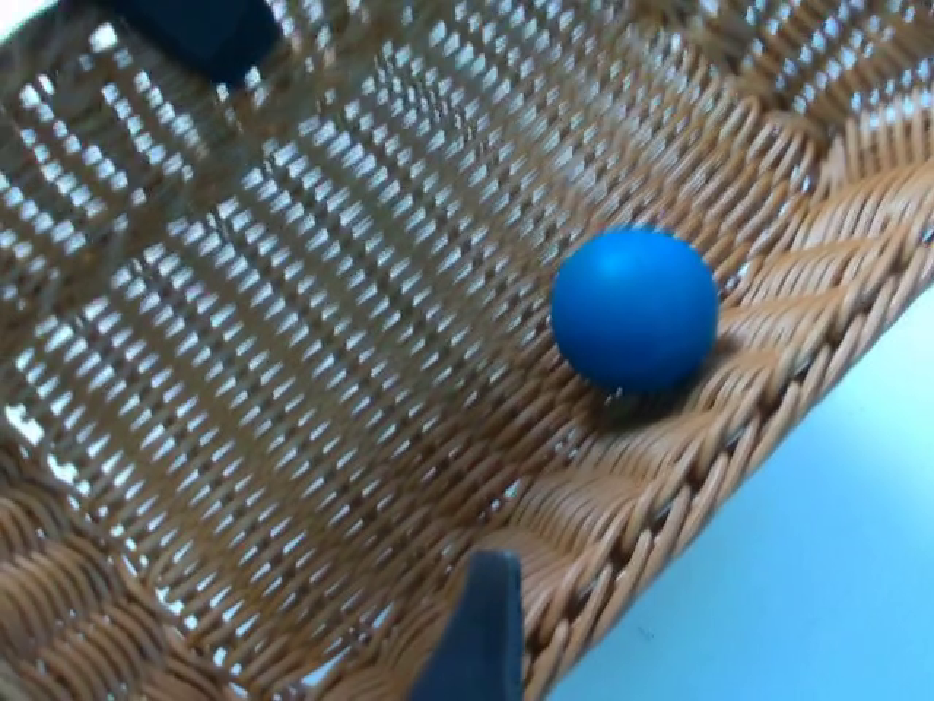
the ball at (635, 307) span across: 4.6 centimetres
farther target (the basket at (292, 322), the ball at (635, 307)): the basket
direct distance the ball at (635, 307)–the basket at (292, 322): 10.3 centimetres
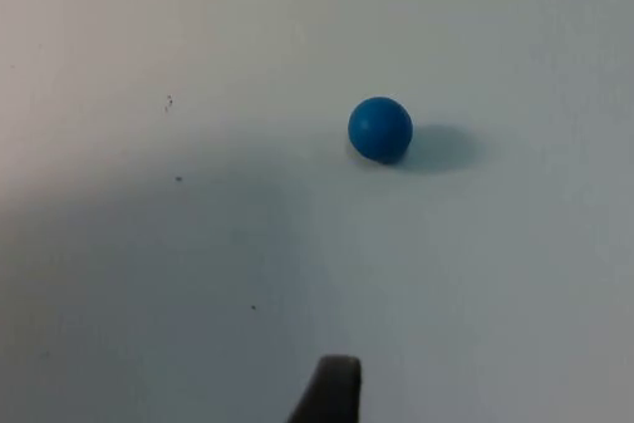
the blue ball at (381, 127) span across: 4.4 centimetres
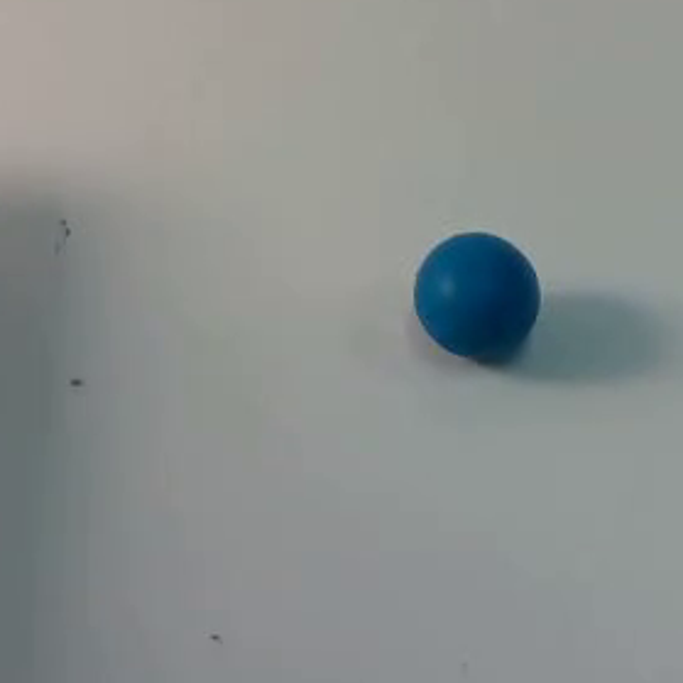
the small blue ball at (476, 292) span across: 4.3 centimetres
